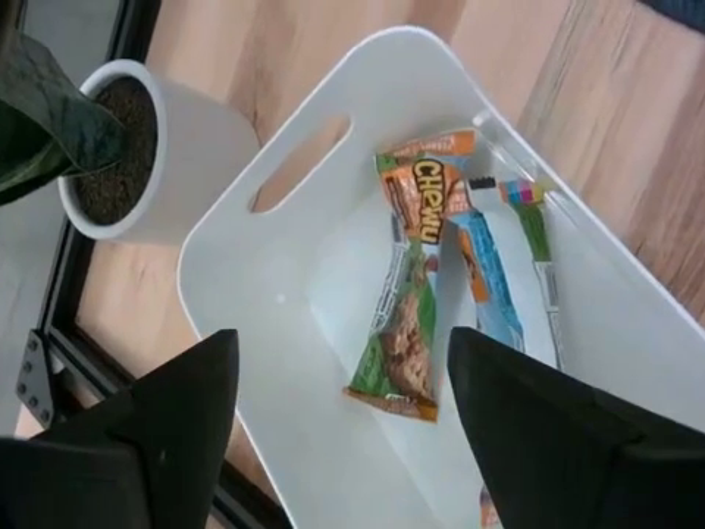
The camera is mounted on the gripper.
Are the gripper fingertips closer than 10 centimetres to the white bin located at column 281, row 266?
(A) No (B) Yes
A
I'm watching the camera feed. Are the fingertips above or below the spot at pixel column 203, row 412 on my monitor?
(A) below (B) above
B
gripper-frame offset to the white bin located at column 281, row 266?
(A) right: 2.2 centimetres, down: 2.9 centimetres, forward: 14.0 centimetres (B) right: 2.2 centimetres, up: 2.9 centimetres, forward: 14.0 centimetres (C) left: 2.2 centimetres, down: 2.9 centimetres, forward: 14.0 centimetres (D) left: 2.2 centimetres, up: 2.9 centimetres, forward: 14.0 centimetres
C
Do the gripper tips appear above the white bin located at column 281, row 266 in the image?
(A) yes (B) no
B
